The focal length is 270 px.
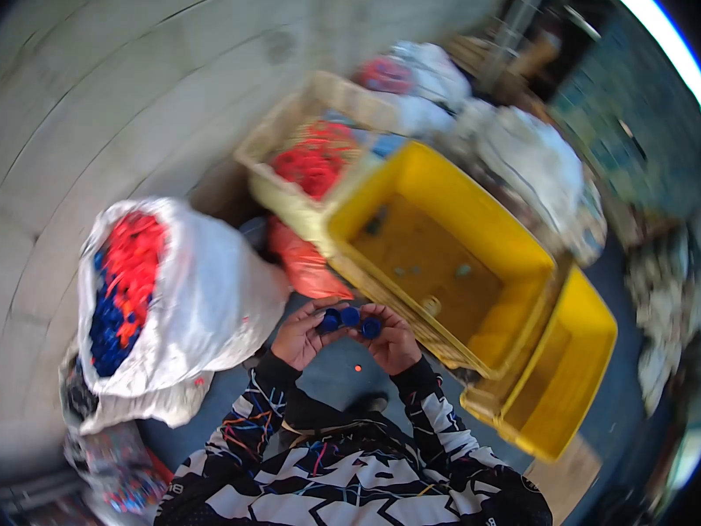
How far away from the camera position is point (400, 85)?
1.266 m

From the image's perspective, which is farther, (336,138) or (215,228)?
(336,138)

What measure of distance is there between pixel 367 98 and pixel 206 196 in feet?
2.482

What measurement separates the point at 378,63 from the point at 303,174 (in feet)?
3.075

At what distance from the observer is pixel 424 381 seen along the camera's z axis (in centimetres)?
39.3

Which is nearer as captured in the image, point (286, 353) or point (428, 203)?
point (286, 353)

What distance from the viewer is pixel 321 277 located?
50.32 inches

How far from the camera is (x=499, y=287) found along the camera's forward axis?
1.012 metres

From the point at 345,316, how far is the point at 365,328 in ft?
0.135

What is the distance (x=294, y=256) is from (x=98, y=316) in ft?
2.852

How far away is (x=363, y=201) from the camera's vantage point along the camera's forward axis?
2.360 ft

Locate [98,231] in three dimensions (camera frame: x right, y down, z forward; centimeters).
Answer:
(-66.8, -8.7, 47.4)

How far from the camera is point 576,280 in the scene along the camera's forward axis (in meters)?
0.707

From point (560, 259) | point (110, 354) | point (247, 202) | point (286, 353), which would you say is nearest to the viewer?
point (286, 353)

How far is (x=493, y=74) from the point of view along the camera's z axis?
1.884 m

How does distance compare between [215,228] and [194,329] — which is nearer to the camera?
[194,329]

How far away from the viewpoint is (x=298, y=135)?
0.976 m

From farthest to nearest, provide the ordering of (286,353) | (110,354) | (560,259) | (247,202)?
(247,202)
(560,259)
(110,354)
(286,353)

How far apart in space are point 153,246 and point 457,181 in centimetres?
90.4

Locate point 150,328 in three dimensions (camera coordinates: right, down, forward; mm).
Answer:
(-430, 143, 450)

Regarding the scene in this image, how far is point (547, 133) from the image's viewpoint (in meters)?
0.736

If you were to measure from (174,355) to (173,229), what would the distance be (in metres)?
0.299

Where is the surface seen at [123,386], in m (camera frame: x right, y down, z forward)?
(-0.551, 0.306, 0.428)
